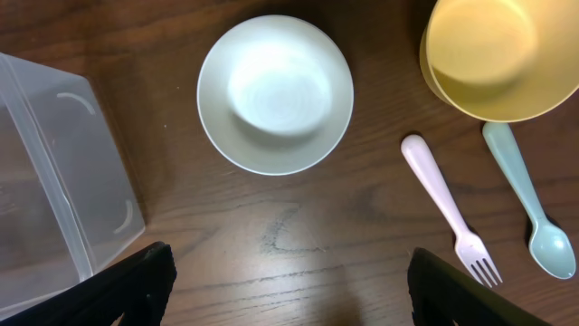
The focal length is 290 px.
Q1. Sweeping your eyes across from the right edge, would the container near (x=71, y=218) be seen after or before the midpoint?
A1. after

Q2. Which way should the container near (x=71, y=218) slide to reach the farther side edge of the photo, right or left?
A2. right

